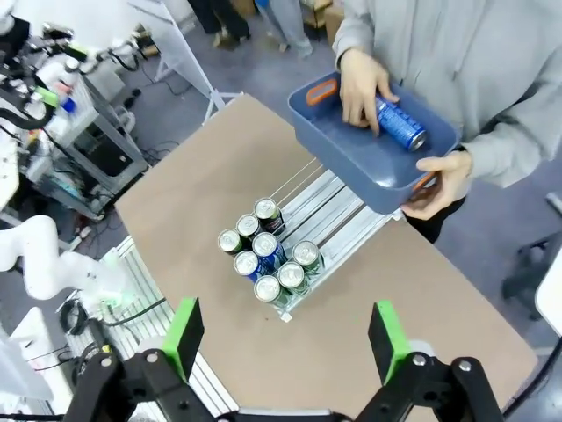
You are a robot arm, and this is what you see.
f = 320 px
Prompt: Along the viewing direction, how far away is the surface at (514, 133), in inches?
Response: 17.2 inches

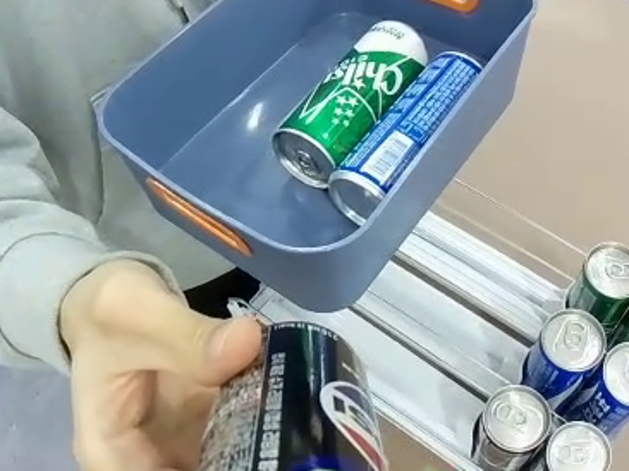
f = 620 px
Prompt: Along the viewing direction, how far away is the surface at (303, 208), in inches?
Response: 16.3 inches

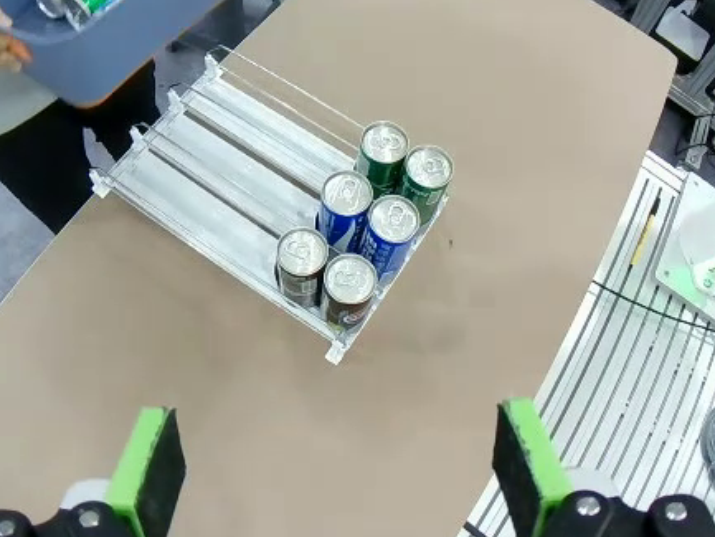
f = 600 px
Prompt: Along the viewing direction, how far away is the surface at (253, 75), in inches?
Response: 31.2 inches

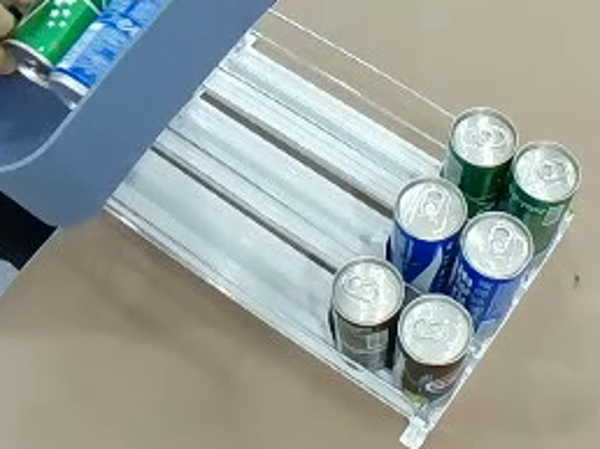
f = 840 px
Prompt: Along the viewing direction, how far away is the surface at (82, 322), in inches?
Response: 28.1 inches

